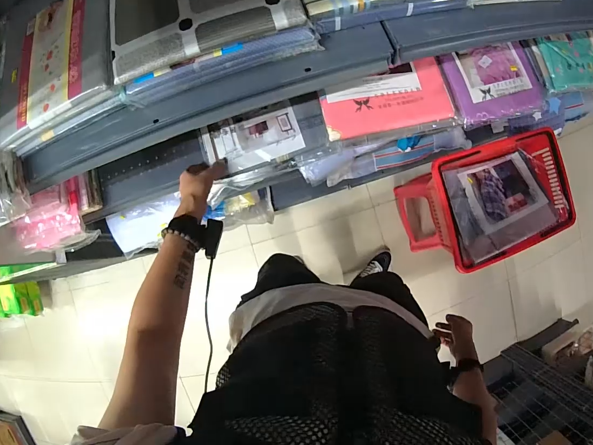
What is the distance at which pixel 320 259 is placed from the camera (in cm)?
151.4

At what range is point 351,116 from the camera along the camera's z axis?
0.627 m

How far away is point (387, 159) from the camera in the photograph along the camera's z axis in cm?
133.3

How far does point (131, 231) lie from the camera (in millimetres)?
1066

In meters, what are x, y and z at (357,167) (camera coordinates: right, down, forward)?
(0.248, -0.218, 1.316)

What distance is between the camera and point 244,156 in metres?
0.687

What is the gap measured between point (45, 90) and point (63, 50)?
0.200 ft

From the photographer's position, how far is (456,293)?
1.515 m

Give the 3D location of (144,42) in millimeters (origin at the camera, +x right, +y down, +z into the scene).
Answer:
(-177, -204, 315)

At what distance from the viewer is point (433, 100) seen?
0.616 metres

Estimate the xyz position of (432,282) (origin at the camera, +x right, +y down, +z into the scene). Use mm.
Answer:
(662, 307, 1516)

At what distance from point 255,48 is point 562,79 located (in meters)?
0.825

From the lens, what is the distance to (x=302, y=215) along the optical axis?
4.942 feet

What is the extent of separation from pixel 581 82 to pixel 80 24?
1134 mm

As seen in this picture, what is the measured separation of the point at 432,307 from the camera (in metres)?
1.537

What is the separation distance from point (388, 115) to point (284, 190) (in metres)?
0.879
